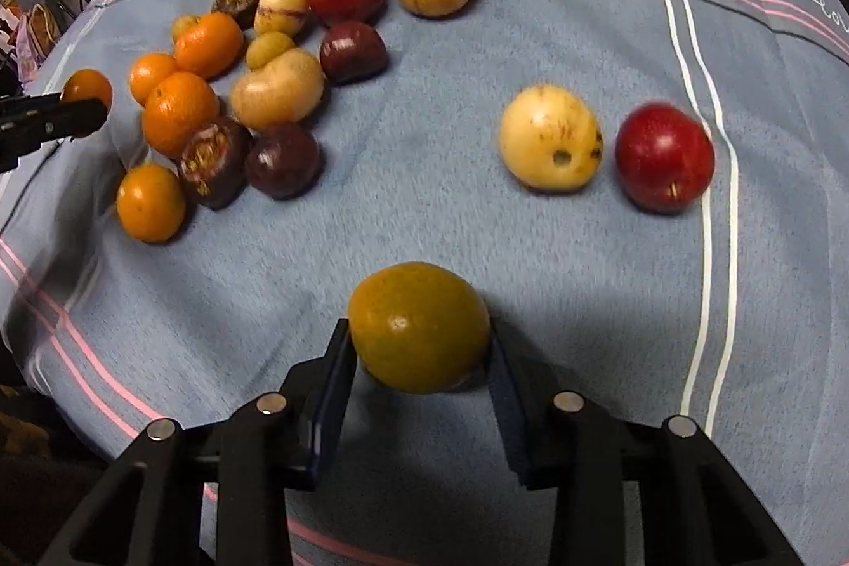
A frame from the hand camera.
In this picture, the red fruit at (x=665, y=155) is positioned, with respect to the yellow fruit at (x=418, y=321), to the right.
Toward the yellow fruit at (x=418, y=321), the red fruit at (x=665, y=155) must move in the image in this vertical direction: down.
